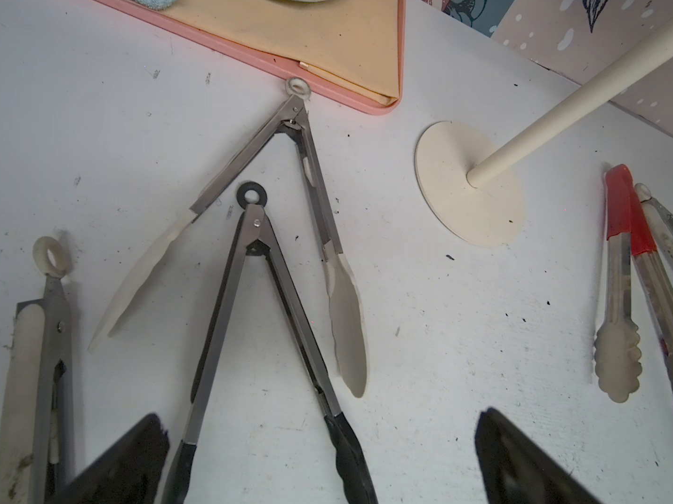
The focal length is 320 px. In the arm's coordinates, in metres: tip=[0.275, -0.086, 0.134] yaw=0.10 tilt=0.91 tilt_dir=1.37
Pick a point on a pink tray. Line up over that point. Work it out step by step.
Pink tray: at (275, 64)
Spot straight below the gripper: (247, 405)
Error right in the image ≈ 0.003 m
Error up in the image ≈ 0.265 m
Image right, in the arm's axes = (cos(yaw), sin(yaw)) = (cos(0.10), sin(0.10)) = (0.995, 0.100)
Image up, in the arm's axes = (-sin(yaw), cos(yaw)) = (-0.100, 0.995)
Move = error right · image right + error up · image up = 0.003 · (0.995, 0.100) + 0.265 · (-0.100, 0.995) = (-0.024, 0.264) m
Goal = tip + move = (0.275, -0.086) + (-0.024, 0.264) = (0.251, 0.178) m
Distance to move = √((-0.024)² + 0.264²) = 0.265 m
Lined up to begin with (within 0.02 m)? 0.265 ≥ 0.02, so no
